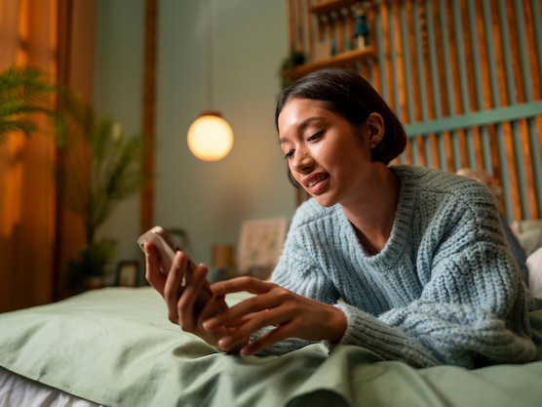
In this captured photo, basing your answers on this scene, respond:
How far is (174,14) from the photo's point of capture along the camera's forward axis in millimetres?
3714

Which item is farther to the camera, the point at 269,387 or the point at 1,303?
the point at 1,303

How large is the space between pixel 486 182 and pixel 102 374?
1613mm

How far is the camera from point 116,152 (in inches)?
114

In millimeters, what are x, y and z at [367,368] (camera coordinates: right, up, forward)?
(130, -223, 604)

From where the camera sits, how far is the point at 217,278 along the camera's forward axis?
2619 mm

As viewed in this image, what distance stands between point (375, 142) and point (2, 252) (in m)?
2.31

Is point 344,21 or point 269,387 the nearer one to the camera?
point 269,387

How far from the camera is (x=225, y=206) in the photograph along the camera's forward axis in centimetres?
327

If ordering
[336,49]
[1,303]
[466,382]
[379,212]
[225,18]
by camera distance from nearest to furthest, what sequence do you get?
[466,382] < [379,212] < [1,303] < [336,49] < [225,18]

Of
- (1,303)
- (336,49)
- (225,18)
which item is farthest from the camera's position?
(225,18)

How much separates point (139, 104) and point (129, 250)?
1.20 metres

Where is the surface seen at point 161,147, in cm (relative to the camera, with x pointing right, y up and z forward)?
(-91, 46, 365)

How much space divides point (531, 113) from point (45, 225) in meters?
2.75

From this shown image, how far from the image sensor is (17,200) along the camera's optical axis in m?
2.55

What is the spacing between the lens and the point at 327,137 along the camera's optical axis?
790 millimetres

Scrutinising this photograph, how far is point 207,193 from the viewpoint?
3.38 m

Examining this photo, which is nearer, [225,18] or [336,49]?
[336,49]

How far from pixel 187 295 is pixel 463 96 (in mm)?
2372

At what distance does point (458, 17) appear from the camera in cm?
253

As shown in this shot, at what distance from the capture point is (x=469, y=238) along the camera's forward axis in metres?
0.73

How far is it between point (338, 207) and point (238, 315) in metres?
0.44

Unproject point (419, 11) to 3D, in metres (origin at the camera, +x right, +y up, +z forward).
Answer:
(0.87, 1.13, 2.63)
